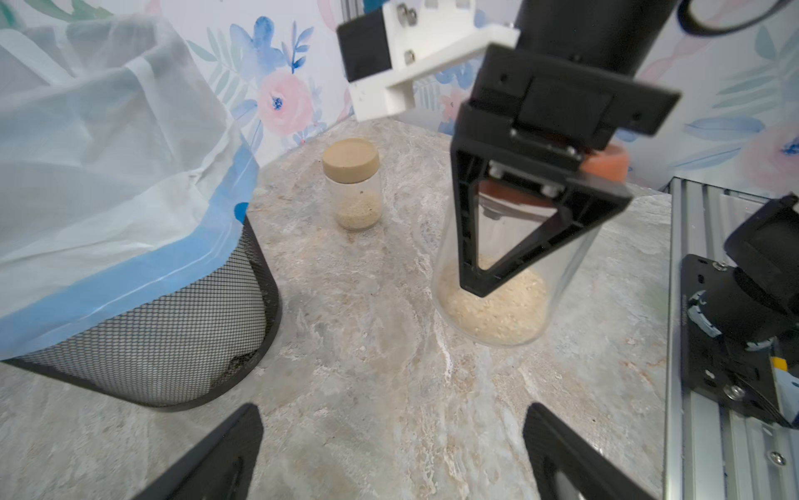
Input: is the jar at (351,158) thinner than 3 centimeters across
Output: No.
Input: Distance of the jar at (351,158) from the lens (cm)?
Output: Approximately 38 centimeters.
